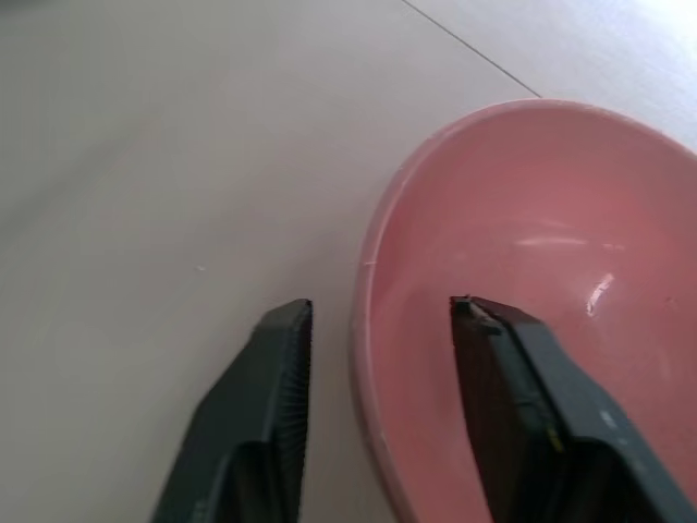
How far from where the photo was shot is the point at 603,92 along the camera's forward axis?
21.3 centimetres

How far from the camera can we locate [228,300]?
122mm

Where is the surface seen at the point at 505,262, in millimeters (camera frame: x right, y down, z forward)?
(51, 0, 134)

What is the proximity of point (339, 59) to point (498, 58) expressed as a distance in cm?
8.2

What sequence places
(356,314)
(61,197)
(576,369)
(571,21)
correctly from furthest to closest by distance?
1. (571,21)
2. (61,197)
3. (356,314)
4. (576,369)

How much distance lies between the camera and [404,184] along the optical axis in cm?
10.4

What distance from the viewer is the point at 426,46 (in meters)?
0.194

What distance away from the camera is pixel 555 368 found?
65 mm

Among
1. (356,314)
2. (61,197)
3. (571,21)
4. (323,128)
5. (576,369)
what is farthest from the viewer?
(571,21)

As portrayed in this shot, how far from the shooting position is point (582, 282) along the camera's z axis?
0.142 metres

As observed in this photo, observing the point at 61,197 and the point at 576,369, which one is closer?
the point at 576,369

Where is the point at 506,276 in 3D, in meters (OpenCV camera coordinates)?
(0.051, 0.005, 0.133)

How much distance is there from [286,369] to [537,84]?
0.646ft

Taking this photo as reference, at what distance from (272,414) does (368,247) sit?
0.045m

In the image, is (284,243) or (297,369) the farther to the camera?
(284,243)

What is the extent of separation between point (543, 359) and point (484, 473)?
0.025 m

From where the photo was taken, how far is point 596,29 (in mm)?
230

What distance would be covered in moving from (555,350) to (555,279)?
0.260 feet

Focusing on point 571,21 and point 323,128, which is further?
point 571,21

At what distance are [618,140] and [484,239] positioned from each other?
50 mm

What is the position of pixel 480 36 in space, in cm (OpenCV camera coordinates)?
(6.7, -10.9, 20.6)

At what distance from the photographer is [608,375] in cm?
13.6

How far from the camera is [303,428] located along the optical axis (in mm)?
80
